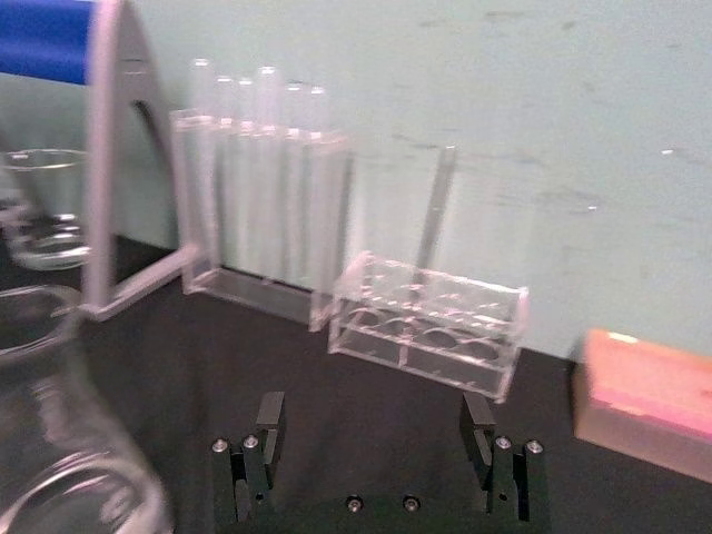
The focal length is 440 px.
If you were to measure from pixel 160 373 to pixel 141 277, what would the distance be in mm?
149

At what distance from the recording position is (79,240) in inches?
19.88

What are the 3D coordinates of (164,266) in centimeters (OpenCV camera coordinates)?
(-21.3, -0.1, 49.2)

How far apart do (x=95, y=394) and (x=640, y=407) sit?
40.3 centimetres

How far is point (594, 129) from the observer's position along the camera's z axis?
1.124 feet

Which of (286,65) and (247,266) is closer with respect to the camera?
(286,65)

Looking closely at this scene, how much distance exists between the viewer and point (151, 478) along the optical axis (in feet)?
0.901

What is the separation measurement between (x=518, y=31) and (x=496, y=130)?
7.5cm

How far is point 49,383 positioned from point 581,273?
39.4 centimetres

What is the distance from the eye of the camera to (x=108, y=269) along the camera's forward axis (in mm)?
410

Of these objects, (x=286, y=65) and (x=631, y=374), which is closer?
(x=631, y=374)

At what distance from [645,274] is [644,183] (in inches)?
3.15

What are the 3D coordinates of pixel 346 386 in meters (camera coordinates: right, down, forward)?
(-0.006, 0.100, 0.366)

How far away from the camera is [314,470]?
0.965 ft

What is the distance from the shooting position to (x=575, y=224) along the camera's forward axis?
0.376m

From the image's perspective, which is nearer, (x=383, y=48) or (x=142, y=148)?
(x=383, y=48)

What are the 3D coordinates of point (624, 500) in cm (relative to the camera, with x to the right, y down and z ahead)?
(18.6, 16.0, 29.7)

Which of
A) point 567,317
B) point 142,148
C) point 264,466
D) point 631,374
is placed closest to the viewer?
point 264,466

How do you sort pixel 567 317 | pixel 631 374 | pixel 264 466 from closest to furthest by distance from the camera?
pixel 264 466 → pixel 631 374 → pixel 567 317

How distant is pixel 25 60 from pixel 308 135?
0.889 ft

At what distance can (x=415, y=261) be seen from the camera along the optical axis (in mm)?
447

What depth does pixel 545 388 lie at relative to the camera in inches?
15.15

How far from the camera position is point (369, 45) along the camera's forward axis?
37.9 centimetres
